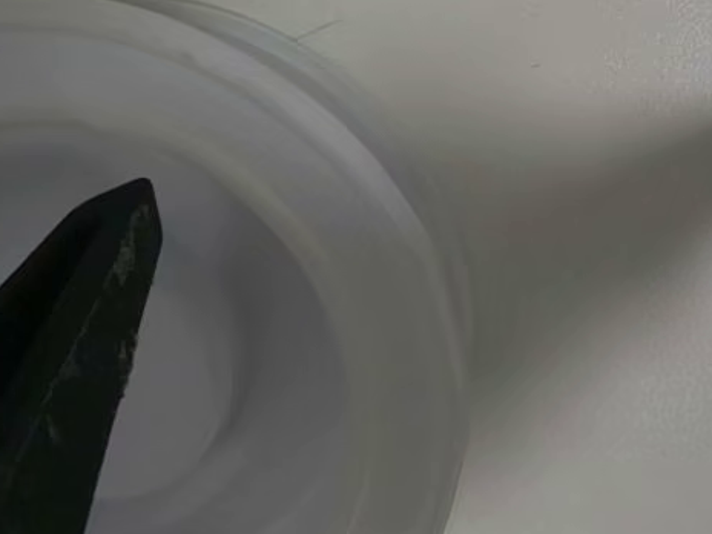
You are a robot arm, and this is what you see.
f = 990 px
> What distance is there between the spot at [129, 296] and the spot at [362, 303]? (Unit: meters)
0.029 meters
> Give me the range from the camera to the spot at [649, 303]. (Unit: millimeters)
154 millimeters
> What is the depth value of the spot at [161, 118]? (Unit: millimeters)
123 millimeters
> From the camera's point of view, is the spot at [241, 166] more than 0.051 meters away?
yep
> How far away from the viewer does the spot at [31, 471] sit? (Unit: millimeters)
86 millimeters
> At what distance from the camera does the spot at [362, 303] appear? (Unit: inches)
5.1 inches
